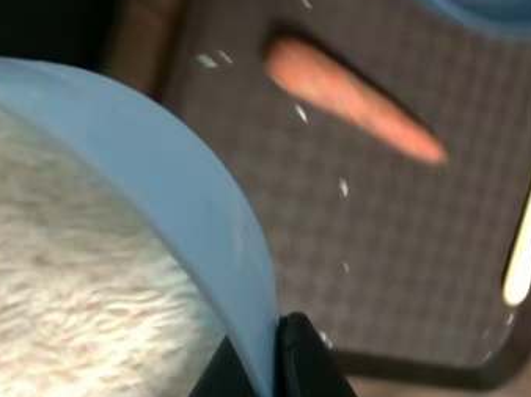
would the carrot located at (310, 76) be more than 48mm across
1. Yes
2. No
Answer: 2.
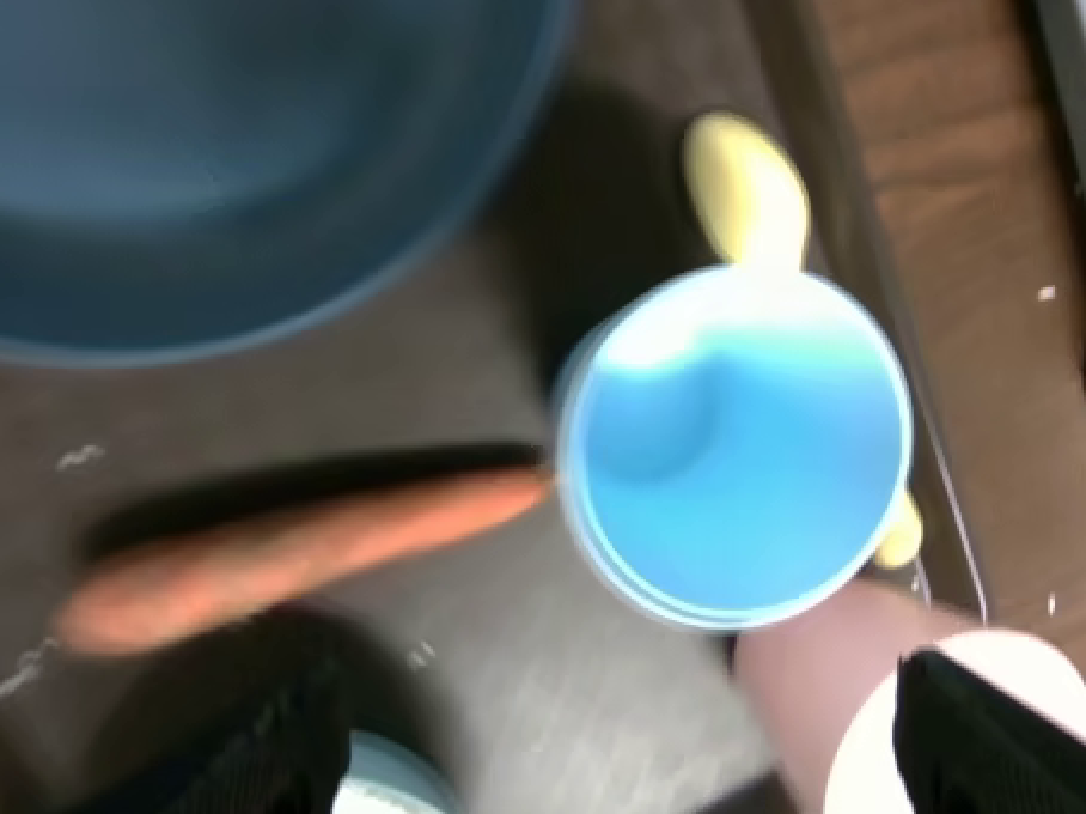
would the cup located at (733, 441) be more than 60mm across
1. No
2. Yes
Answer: 2.
